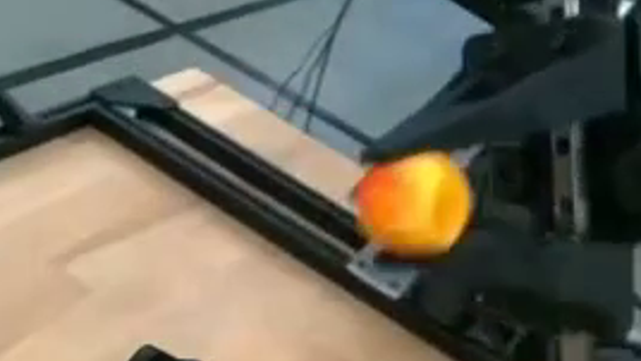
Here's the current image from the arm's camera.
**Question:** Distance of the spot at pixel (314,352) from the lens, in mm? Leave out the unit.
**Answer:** 573

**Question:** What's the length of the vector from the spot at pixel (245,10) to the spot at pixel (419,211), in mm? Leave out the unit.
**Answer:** 3184

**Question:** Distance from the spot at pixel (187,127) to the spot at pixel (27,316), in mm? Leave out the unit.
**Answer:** 275

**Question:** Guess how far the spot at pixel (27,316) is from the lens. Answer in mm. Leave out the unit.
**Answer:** 522

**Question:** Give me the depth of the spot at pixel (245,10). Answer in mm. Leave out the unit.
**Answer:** 3285

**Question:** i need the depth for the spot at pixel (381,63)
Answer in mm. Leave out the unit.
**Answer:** 3242

